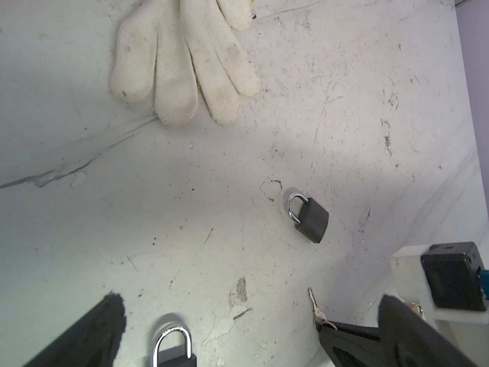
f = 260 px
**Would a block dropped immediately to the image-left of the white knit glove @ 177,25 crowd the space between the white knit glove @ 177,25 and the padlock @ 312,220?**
no

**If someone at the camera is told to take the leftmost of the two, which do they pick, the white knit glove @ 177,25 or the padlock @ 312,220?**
the white knit glove

